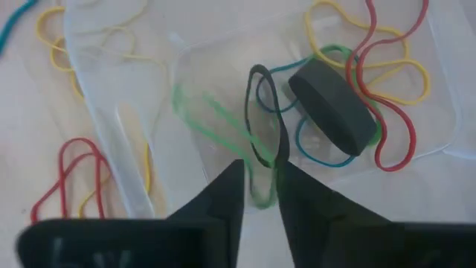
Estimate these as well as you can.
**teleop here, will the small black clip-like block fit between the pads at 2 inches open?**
yes

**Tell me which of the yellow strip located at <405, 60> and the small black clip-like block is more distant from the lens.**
the yellow strip

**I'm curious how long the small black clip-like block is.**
2.2 inches

